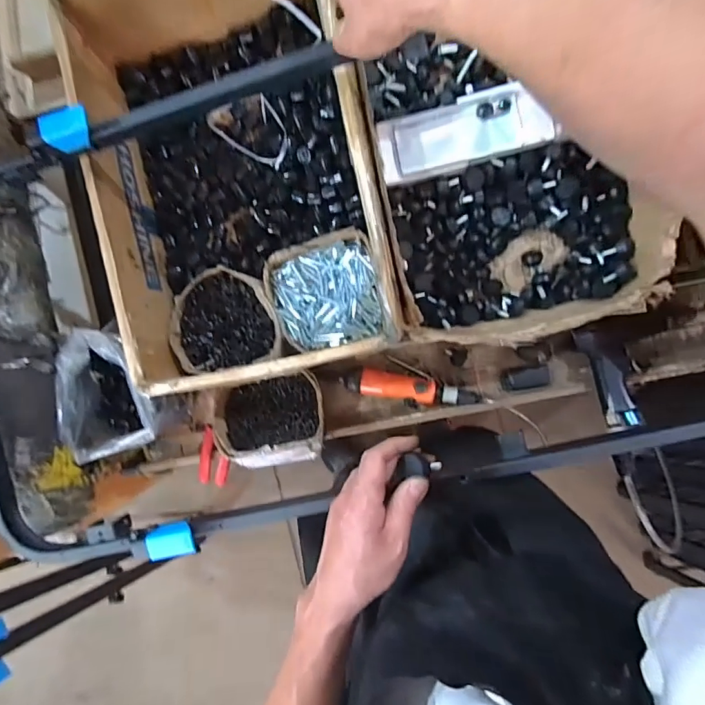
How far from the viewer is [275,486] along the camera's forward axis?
137.7cm

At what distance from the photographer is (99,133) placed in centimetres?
49.7

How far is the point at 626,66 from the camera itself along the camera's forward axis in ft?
0.83

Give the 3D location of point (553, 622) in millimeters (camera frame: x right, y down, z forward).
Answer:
(132, 181, 314)

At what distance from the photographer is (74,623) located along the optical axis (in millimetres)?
1415

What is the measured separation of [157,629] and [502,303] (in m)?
1.60

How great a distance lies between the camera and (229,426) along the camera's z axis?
0.71 meters

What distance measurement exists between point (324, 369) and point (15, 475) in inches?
17.75

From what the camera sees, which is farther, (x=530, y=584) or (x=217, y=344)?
(x=217, y=344)

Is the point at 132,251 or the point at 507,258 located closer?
the point at 132,251

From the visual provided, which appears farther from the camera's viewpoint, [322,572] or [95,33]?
[95,33]

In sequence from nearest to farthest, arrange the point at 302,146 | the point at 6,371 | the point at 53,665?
the point at 6,371
the point at 302,146
the point at 53,665

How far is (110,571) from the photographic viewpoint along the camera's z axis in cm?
90.1

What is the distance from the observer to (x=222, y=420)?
697 millimetres

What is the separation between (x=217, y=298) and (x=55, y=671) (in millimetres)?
1614

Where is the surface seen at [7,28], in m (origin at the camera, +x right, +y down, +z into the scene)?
(-0.606, -0.565, 0.756)

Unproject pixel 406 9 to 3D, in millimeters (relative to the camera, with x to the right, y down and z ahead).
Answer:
(36, -242, 334)

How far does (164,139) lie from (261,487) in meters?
1.00

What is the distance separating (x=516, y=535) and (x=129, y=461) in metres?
0.62

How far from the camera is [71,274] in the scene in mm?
892

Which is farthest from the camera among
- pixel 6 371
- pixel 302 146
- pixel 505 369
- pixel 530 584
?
pixel 505 369

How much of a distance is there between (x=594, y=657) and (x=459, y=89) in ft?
2.17

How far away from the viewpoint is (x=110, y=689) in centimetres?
146.1
